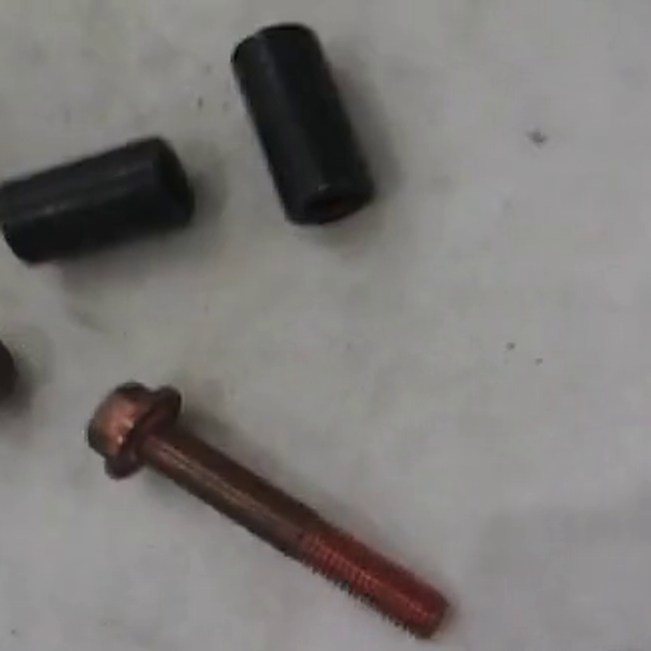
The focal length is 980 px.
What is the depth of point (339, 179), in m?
0.172
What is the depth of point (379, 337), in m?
0.180
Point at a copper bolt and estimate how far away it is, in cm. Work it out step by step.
Position in the image: (135, 429)
Edges: (97, 409), (404, 568)
Size in pixels = √((404 - 97)² + (568 - 409)²) = 346 px
True size ≈ 6.3 cm
Distance = focal length × true size / size in pixels = 980 × 6.3 / 346 = 17.8 cm
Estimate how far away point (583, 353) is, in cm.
17.4
